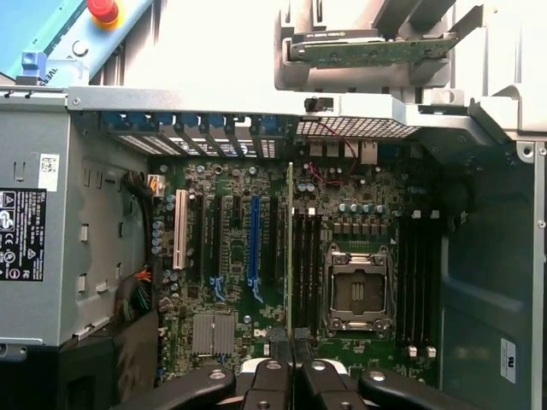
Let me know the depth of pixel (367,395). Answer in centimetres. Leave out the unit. 8.5
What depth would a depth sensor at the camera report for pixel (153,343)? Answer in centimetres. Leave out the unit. 33.7
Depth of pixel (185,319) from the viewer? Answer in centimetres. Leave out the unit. 37.4
